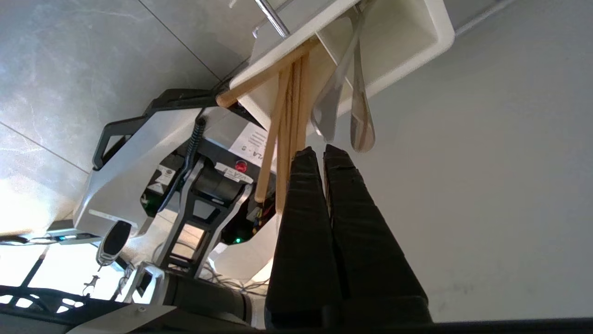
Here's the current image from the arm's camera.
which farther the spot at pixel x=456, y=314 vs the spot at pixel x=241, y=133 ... The spot at pixel x=241, y=133
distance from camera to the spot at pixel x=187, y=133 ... 0.660 m
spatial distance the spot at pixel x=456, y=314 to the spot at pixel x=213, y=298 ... 0.433 m
